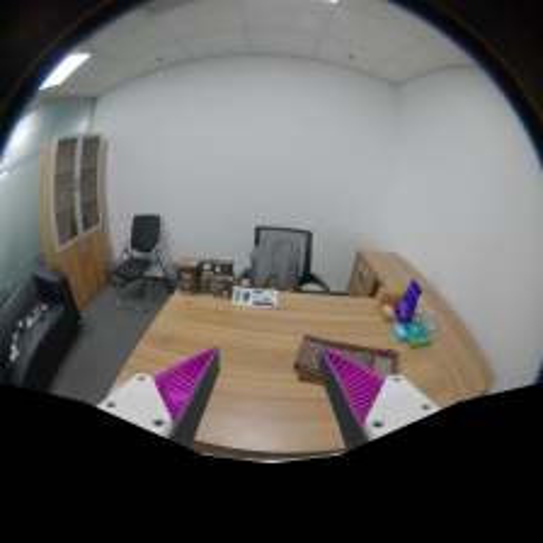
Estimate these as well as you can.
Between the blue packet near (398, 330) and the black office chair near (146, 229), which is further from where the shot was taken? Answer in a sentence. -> Between the black office chair near (146, 229) and the blue packet near (398, 330), the greater distance from the camera belongs to the black office chair.
